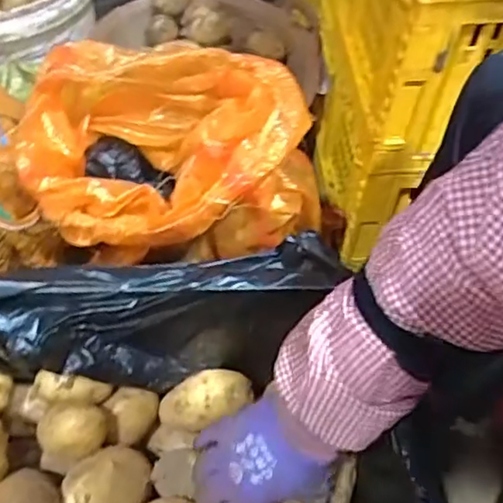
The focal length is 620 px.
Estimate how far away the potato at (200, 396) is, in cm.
62.9
